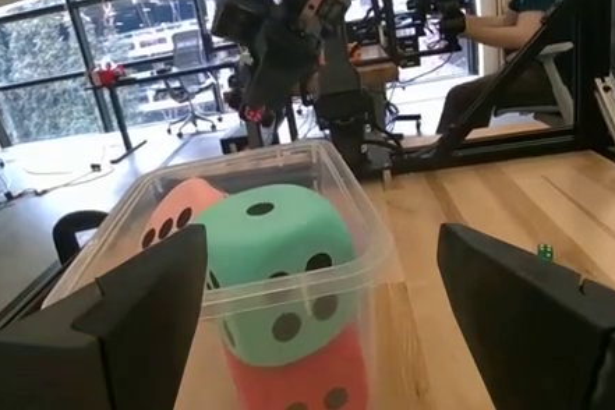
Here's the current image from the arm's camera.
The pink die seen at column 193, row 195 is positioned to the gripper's left.
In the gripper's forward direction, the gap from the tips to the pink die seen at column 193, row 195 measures 0.20 m.
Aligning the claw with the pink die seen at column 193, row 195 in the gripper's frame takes 0.08 m left and 0.08 m down.
